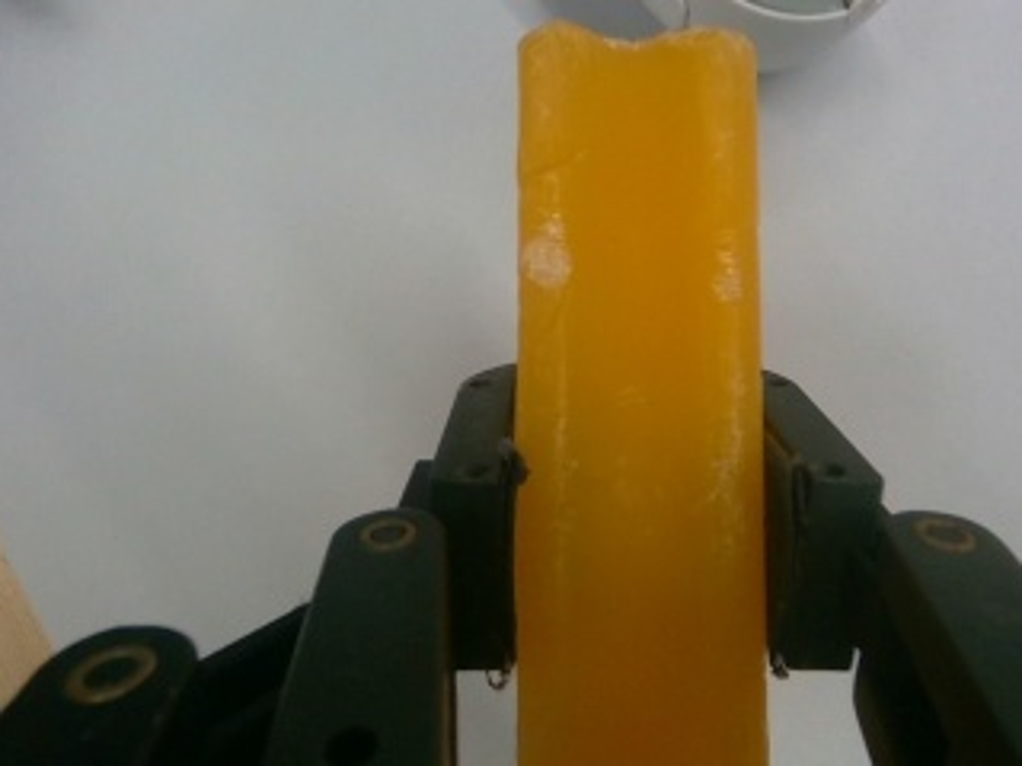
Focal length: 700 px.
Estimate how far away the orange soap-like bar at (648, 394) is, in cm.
8.5
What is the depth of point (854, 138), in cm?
23.4
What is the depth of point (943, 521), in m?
0.075
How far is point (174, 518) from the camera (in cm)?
20.5
